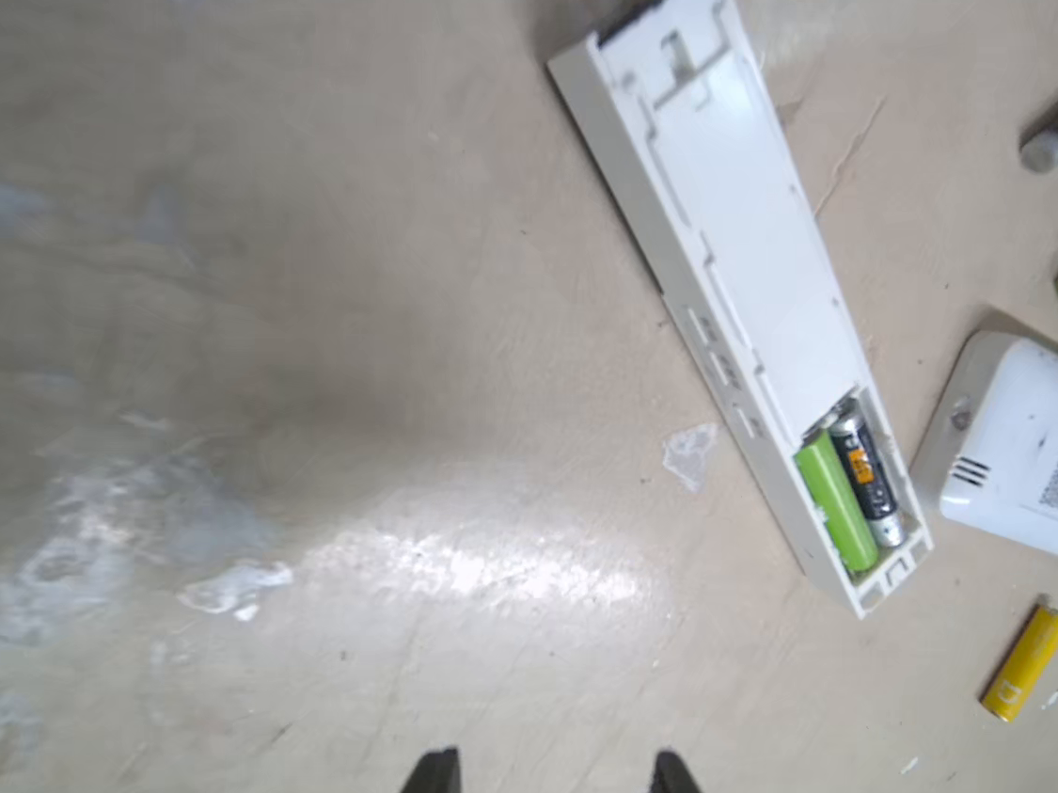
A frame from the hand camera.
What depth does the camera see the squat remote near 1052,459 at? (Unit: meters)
0.191 meters
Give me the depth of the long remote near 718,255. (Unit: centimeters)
12.6 centimeters
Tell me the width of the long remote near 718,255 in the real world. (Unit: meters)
0.034 meters
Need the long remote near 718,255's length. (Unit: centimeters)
14.6 centimeters
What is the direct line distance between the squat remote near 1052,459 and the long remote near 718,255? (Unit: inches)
5.6 inches
